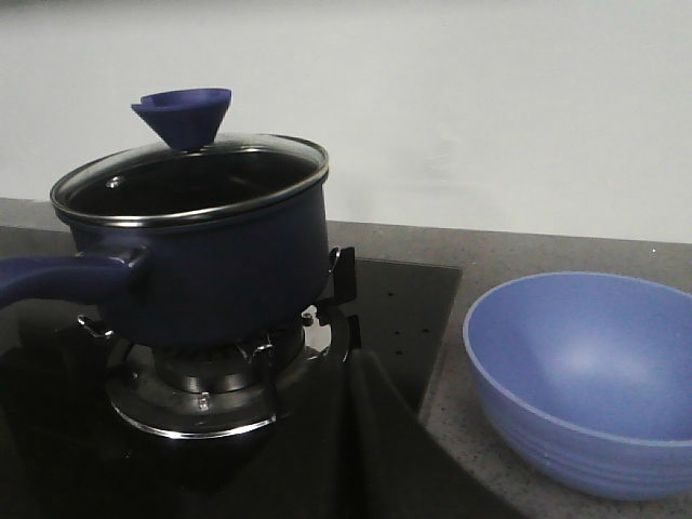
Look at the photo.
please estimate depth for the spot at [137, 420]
Roughly 339 mm.
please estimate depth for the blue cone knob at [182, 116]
Roughly 307 mm.
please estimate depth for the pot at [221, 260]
Roughly 291 mm.
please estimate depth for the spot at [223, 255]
Roughly 290 mm.
